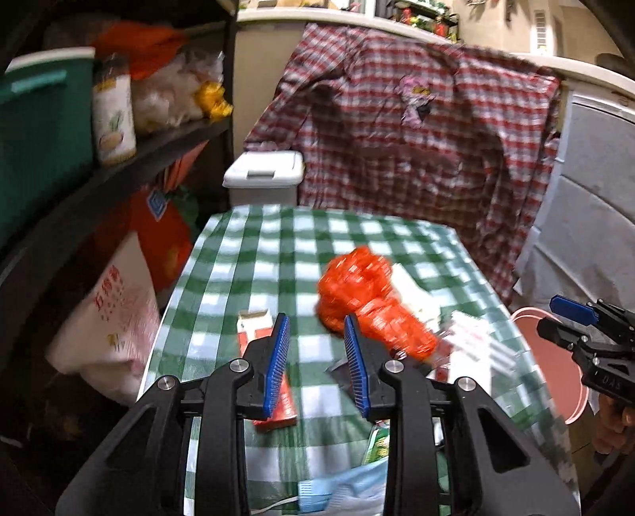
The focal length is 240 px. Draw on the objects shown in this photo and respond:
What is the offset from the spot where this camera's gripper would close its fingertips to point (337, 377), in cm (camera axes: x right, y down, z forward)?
(1.8, 7.6, 7.7)

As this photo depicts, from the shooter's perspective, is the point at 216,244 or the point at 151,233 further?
the point at 151,233

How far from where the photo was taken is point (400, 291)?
0.267 m

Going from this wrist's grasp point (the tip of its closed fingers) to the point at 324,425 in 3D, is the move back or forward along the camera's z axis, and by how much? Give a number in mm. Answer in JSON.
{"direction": "forward", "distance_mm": 41}

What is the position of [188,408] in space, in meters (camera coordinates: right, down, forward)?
(-0.043, 0.049, 0.061)

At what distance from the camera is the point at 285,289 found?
0.967ft

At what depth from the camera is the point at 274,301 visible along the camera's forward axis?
0.278 meters

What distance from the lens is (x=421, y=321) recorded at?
0.219 m

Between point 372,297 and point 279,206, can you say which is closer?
point 372,297

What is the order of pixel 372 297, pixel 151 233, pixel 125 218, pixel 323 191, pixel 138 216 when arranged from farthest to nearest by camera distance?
pixel 323 191
pixel 151 233
pixel 138 216
pixel 125 218
pixel 372 297

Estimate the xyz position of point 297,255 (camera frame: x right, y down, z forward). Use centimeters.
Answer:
(-2.9, -0.4, 34.9)

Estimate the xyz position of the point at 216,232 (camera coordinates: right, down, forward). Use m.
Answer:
(-0.165, -0.042, 0.371)

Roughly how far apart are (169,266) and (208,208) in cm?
37.5

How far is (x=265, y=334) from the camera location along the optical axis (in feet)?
0.688

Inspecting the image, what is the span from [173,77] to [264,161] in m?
0.372

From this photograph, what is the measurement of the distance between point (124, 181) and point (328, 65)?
603mm

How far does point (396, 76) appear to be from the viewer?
52.2 cm

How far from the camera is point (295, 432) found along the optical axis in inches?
6.45

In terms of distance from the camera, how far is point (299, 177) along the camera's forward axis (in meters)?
0.558

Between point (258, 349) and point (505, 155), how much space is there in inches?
25.02

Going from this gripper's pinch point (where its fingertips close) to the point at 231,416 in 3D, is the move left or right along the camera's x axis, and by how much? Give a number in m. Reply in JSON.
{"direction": "left", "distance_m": 0.023}

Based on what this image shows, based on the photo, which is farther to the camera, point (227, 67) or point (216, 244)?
point (227, 67)

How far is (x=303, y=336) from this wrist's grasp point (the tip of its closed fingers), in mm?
123

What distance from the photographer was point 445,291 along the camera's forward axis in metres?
0.314

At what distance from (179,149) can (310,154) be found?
0.428 meters

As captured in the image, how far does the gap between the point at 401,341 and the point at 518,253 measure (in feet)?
1.844

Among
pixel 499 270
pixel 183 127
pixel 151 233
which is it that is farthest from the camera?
pixel 499 270
